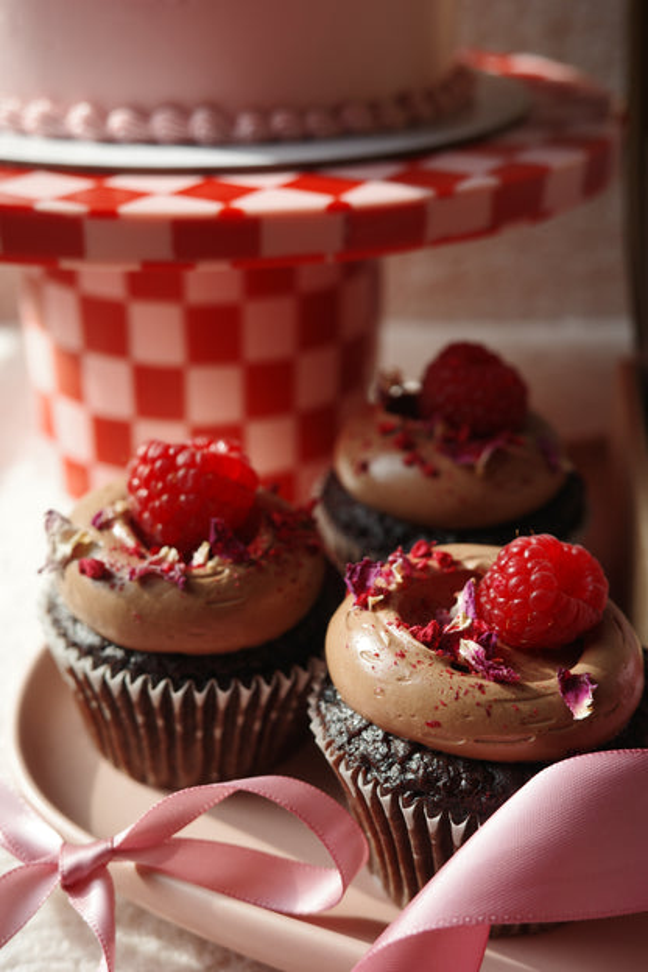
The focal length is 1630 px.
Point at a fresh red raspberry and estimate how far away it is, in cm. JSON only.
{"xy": [189, 489], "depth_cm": 36.3}
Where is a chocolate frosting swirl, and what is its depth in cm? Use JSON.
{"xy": [179, 591], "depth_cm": 36.0}
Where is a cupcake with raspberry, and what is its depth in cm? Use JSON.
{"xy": [187, 614], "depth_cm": 36.0}
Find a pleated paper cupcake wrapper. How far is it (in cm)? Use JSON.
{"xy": [187, 720], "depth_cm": 37.5}
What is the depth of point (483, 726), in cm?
32.9
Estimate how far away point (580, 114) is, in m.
0.45
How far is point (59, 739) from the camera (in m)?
0.41
